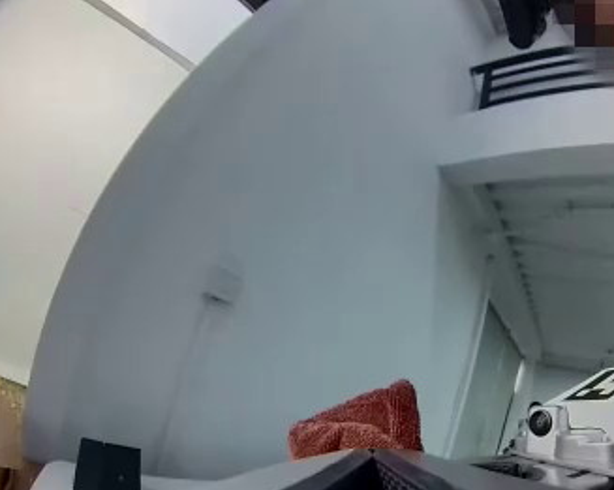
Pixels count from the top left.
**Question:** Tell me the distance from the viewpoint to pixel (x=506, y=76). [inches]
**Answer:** Somewhere near 69.5 in.

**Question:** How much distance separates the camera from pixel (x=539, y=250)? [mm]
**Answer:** Around 2051 mm.

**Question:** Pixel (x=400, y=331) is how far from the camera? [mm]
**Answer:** 1277 mm, roughly.

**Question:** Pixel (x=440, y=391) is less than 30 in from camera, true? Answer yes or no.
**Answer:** No.

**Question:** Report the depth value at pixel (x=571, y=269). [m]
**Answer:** Looks like 1.960 m.

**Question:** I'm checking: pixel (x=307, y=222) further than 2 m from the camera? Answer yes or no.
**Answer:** No.

